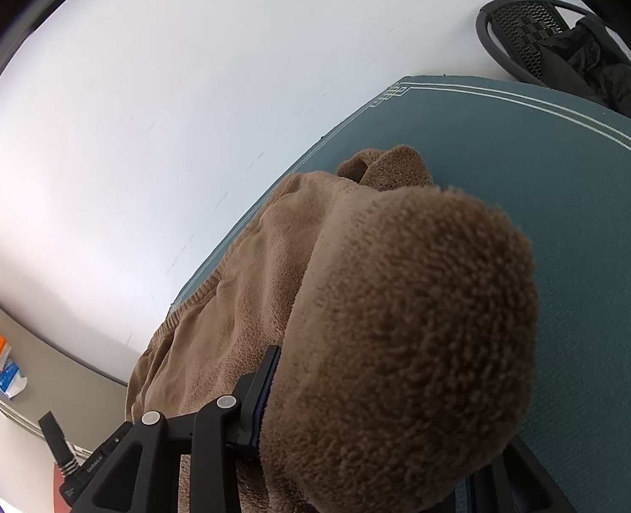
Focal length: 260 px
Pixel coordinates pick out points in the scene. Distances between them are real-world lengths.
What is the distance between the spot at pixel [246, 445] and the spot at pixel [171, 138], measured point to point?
Approximately 71.2 cm.
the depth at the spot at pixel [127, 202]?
Approximately 61.1 cm.
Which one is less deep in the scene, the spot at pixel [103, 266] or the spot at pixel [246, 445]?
The spot at pixel [246, 445].
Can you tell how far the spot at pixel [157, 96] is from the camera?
Approximately 47.4 cm.
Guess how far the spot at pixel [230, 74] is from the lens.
Approximately 48.9 cm.
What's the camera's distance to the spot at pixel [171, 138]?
Approximately 55.4 cm.
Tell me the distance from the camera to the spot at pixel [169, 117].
Approximately 51.9 cm.
